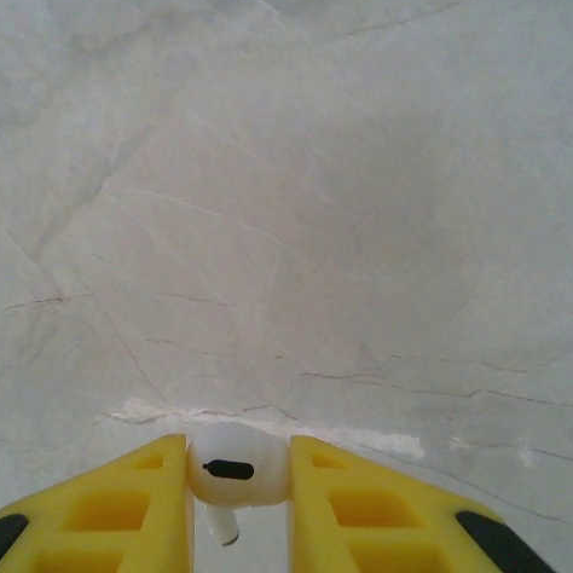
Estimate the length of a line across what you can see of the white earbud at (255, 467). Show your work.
Physical span: about 1.8 cm
Endpoints: (196, 496), (288, 452)
Span in pixels = sqrt((288 - 196)^2 + (496 - 452)^2) = 102 px
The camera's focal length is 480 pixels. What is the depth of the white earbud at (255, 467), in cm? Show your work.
Distance = focal length * physical span / span in pixels = 480 * 1.8 / 102 = 8.5 cm
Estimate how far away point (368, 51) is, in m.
0.123
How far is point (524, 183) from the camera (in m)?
0.120
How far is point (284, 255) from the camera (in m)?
0.143
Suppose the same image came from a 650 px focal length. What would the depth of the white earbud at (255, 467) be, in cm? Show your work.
Distance = focal length * physical span / span in pixels = 650 * 1.8 / 102 = 11.5 cm
